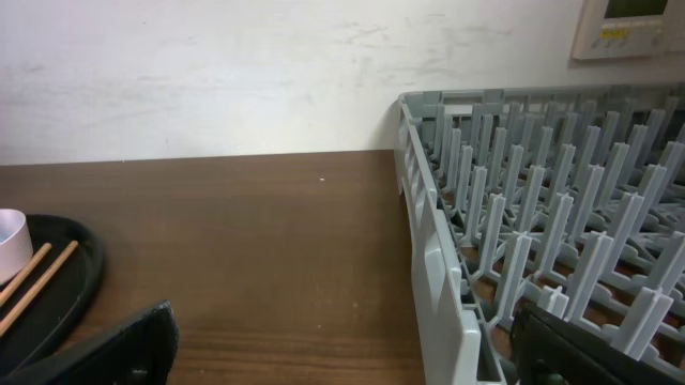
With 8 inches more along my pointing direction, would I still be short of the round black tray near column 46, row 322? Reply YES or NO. NO
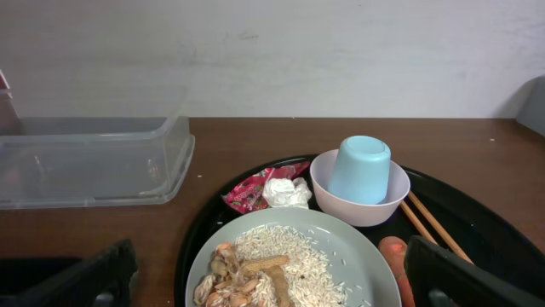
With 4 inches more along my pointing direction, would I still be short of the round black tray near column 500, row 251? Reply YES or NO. YES
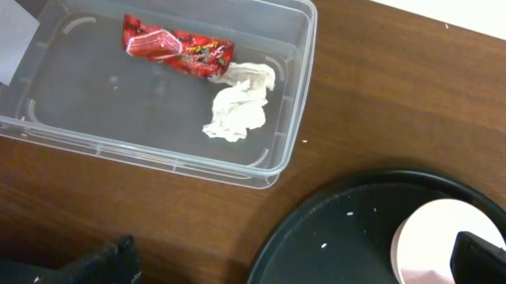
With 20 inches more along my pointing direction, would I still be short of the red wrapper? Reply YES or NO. NO
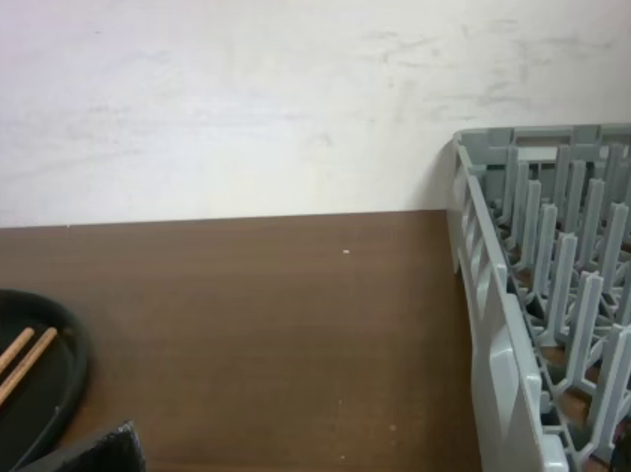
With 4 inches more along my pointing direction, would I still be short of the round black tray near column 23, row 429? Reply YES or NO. YES
